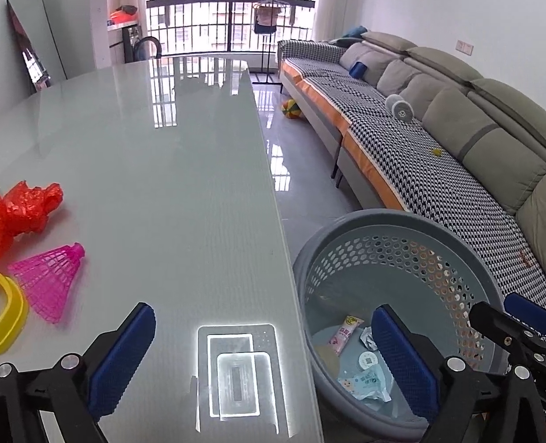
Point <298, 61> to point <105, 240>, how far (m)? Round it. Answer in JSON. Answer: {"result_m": 2.48}
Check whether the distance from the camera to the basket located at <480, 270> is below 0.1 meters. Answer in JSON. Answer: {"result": false}
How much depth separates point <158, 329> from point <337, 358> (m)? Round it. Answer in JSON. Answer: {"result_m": 0.22}
